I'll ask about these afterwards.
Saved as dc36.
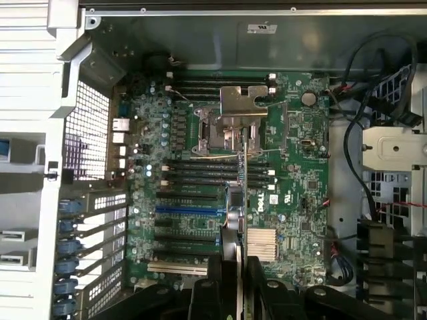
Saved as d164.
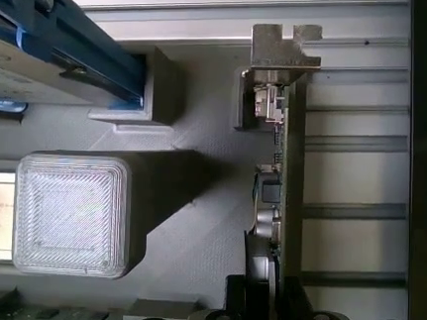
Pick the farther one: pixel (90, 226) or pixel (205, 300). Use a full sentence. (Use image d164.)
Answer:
Of pixel (90, 226) and pixel (205, 300), the one with the larger depth is pixel (205, 300).
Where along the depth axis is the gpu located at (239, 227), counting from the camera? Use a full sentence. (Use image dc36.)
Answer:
From the lens, the gpu located at (239, 227) is about 139 millimetres away.
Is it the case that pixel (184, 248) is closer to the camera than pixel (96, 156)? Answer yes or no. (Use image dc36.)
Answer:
No
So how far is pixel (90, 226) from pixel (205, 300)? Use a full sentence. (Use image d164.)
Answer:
Taking depth into account, pixel (90, 226) and pixel (205, 300) are 157 millimetres apart.
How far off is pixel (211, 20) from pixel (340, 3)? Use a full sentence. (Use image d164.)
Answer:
Pixel (340, 3) and pixel (211, 20) are 78 millimetres apart.
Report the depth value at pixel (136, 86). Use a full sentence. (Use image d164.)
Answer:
The range from the camera to pixel (136, 86) is 188 millimetres.
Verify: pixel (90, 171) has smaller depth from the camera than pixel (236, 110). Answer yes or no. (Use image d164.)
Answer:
Yes
